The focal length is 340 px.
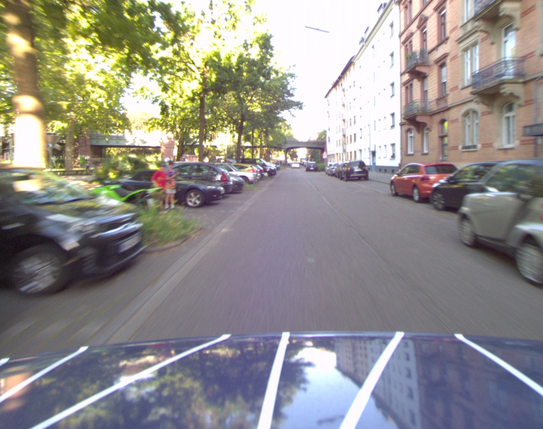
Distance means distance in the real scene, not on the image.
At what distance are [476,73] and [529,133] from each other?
16.2 ft

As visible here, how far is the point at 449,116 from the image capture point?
20068 mm

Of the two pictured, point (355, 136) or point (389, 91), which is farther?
point (355, 136)

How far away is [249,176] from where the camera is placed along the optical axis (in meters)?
20.6

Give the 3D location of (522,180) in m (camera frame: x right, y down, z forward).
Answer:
(3.31, -0.46, 4.25)

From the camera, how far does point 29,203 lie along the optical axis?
4331 millimetres

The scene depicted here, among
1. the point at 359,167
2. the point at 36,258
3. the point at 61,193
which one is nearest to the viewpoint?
the point at 36,258

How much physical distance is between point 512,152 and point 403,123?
1451 cm

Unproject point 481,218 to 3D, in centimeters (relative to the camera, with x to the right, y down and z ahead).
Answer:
(326, 4, 513)

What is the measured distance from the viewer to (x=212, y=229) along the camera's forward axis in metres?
8.55

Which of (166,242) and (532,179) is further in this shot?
(166,242)

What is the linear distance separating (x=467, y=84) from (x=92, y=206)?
66.8ft

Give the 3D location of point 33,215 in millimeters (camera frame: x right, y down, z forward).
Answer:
(-2837, -20, 4213)

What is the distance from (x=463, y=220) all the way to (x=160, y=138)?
66.0 metres

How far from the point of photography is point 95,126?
1889 inches

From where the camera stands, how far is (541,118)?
1245 centimetres

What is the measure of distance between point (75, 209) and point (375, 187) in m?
18.4

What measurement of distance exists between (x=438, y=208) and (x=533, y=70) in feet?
28.3

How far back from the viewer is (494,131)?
1556cm

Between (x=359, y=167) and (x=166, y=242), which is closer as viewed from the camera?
(x=166, y=242)

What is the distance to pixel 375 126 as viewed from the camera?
123ft

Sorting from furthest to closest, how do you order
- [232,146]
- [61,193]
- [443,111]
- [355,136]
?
[232,146] → [355,136] → [443,111] → [61,193]

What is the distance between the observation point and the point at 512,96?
1337 cm
